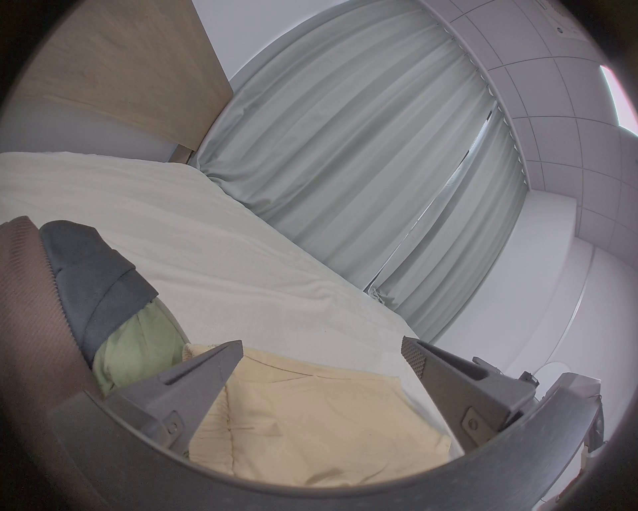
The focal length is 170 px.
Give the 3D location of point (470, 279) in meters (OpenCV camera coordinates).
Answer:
(1.606, 0.254, 1.453)

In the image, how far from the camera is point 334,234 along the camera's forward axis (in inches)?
43.02

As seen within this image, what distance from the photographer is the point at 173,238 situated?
0.26m

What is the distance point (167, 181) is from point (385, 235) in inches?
47.18

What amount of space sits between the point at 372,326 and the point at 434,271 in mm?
1090

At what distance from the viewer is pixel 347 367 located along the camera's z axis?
1.011 feet

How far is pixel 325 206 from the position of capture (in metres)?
1.02

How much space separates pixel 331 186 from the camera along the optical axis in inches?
38.40

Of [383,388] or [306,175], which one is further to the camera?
[306,175]

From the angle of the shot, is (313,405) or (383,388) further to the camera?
(383,388)

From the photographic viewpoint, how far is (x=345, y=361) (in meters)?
0.32

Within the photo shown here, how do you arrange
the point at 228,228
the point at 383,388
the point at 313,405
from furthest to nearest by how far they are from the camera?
the point at 228,228, the point at 383,388, the point at 313,405

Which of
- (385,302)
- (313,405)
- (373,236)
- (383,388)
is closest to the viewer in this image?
(313,405)

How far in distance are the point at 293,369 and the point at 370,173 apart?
1.08 m

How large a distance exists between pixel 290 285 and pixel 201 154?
87.8 cm

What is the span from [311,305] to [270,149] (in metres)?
0.84

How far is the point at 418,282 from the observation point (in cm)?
134.0

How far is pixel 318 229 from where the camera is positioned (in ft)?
3.50

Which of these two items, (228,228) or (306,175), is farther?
(306,175)

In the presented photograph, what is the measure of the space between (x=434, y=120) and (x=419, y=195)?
0.60 meters

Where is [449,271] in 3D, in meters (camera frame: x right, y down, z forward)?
(1.270, 0.151, 1.420)

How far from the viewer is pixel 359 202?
40.81 inches

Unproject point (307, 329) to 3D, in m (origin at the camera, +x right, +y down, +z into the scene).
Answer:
(-0.023, 0.153, 0.340)
